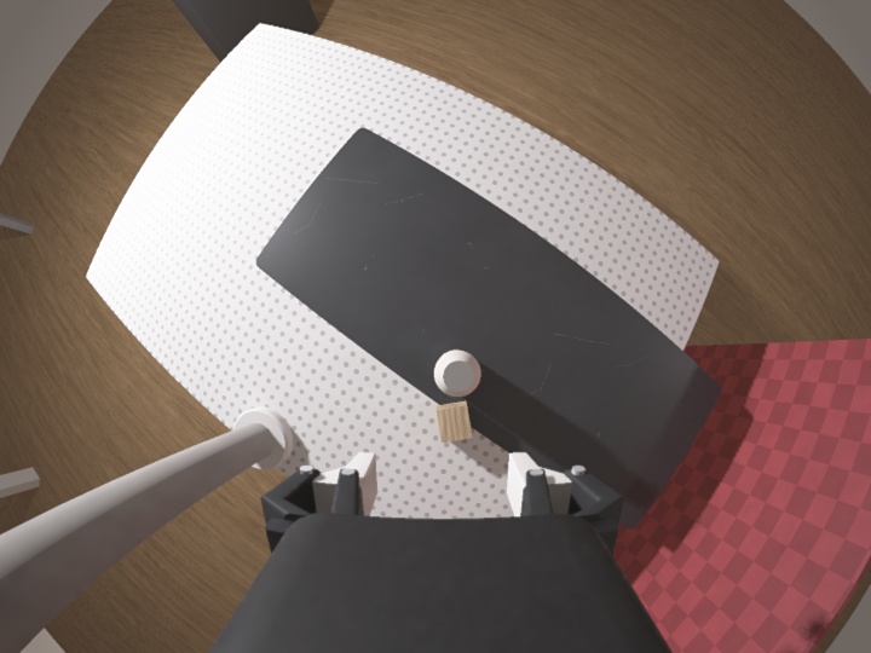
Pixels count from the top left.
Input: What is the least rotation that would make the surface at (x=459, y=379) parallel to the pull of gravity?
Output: 90 degrees
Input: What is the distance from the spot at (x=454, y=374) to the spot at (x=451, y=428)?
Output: 11 cm
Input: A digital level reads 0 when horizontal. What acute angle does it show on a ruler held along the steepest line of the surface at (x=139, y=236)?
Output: 0 degrees
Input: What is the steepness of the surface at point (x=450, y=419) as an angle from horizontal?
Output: 0 degrees
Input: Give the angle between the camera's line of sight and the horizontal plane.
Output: 86 degrees
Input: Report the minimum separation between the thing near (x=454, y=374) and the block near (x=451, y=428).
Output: 2 cm
